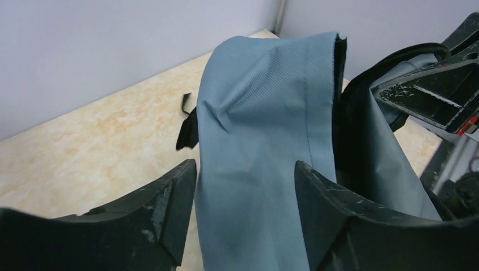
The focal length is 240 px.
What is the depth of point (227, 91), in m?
0.158
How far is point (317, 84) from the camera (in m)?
0.151
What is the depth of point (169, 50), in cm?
70.3
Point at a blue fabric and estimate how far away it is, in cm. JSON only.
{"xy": [265, 105], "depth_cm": 15.7}
